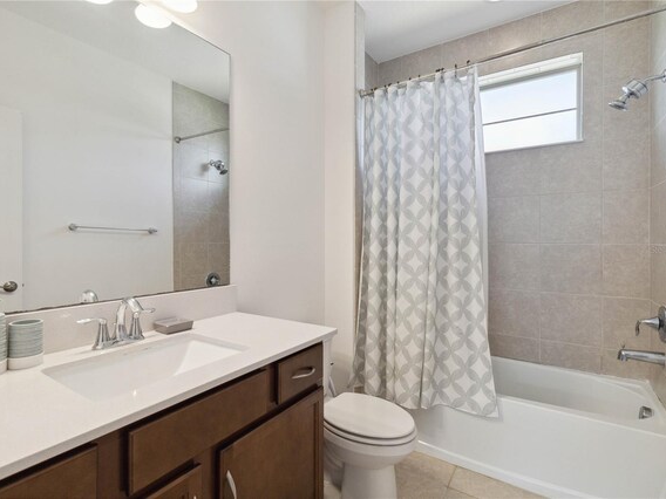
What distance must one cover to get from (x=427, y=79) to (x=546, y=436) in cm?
195

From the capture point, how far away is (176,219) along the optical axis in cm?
132

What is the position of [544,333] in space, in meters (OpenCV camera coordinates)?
(1.36, 0.54, 2.28)

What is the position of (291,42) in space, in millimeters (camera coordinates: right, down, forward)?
(-234, -1144, 1879)

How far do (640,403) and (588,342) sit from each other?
0.38 m

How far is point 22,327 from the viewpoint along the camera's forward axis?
0.82 m

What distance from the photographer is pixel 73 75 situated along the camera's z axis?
1003 millimetres

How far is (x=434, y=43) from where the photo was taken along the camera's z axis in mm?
2584

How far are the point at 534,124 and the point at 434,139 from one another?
97 cm

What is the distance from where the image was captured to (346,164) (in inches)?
82.9

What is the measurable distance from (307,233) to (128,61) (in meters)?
1.17

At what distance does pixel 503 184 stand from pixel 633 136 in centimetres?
69

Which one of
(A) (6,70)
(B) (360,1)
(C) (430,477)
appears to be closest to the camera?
(A) (6,70)

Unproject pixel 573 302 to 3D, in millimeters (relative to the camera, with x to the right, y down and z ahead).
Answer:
(1495, 333, 2205)

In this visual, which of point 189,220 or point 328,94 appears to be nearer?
point 189,220

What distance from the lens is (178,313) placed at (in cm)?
128

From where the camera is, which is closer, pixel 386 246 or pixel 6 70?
pixel 6 70

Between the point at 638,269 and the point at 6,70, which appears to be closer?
the point at 6,70

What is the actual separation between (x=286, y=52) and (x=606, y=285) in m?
2.30

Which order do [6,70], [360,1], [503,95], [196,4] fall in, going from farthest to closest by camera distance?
[503,95]
[360,1]
[196,4]
[6,70]

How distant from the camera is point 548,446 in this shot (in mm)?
1686

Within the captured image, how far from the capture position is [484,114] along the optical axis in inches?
100

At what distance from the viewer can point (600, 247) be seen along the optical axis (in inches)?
83.9
